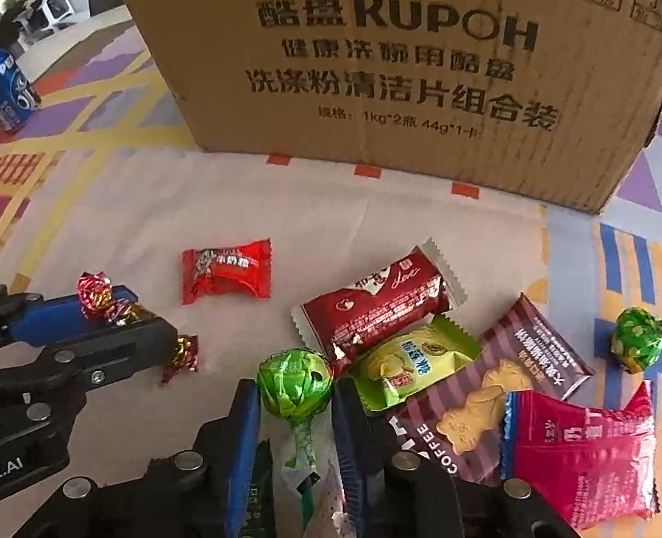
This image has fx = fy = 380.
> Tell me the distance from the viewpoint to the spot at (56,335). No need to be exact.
About 12 centimetres.
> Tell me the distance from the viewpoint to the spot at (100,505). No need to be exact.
About 5 centimetres.
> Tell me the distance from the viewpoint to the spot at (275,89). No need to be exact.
About 16 centimetres.
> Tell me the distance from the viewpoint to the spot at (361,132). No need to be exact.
About 17 centimetres.
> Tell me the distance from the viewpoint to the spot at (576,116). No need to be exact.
About 11 centimetres.
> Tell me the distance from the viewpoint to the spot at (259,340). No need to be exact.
About 15 centimetres.
